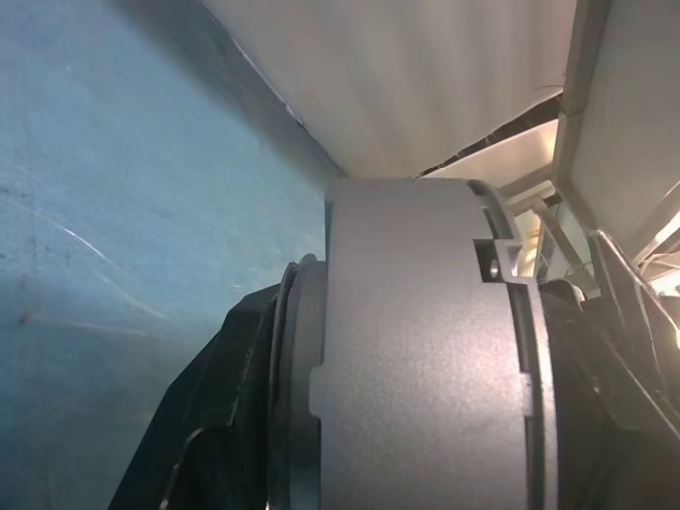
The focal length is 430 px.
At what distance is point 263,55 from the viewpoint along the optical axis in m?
0.54

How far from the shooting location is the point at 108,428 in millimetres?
130

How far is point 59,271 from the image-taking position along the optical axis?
143 millimetres

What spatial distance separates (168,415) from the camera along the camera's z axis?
2.47 inches

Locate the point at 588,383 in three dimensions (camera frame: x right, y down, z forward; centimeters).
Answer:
(3.7, 1.9, 6.2)

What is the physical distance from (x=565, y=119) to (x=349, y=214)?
2.919ft

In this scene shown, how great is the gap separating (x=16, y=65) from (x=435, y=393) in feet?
0.68

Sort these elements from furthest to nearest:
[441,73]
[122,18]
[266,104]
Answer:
[441,73]
[266,104]
[122,18]

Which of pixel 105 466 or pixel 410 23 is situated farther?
pixel 410 23

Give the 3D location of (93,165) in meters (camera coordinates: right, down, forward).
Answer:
(-0.107, -0.039, 0.184)

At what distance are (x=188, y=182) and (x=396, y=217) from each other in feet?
0.68

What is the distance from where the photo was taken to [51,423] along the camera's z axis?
11.6 centimetres

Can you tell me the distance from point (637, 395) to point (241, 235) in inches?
9.99

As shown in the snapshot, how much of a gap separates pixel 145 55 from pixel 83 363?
0.23m

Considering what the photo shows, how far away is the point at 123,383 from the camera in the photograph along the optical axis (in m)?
0.14

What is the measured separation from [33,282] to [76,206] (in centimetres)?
4.3

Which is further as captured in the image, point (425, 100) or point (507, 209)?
point (425, 100)

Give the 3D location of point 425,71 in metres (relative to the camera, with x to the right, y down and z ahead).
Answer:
(0.137, -0.292, 0.673)

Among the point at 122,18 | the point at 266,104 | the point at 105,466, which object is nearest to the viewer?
the point at 105,466

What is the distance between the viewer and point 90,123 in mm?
197

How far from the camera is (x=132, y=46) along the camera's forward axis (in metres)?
0.28

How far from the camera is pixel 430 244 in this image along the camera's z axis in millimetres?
74
